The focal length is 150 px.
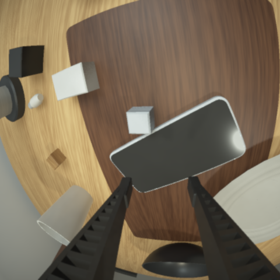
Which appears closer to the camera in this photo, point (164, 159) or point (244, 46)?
point (244, 46)

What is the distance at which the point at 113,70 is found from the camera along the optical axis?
14.6 cm

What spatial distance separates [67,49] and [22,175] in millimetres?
402

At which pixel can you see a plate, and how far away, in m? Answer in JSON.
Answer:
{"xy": [277, 193], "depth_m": 0.150}

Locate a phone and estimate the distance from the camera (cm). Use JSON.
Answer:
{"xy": [182, 146], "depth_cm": 15.5}

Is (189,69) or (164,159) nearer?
(189,69)

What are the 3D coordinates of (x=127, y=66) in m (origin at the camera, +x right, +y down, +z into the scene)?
(-0.014, -0.074, 0.140)

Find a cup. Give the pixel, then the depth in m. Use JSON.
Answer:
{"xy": [67, 214], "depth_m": 0.203}

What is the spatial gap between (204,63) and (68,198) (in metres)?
0.28

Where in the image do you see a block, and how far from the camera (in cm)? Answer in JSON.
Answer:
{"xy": [76, 80], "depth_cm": 13.5}

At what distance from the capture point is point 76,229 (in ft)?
0.66

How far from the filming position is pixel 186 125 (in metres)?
0.14

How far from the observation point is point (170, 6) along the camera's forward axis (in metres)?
0.10

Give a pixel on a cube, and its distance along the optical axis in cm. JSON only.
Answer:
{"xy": [140, 120], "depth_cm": 13.9}

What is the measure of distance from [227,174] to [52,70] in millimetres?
268

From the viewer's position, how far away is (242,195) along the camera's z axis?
166mm

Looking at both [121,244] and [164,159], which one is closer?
[164,159]

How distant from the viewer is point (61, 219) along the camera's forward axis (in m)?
0.19

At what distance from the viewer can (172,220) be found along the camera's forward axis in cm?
23.8

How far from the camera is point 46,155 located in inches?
9.92

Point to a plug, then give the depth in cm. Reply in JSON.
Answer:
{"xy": [35, 101], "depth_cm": 17.7}

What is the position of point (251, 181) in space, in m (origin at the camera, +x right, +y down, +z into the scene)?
(0.138, 0.052, 0.145)

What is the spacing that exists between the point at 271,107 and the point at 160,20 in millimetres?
145
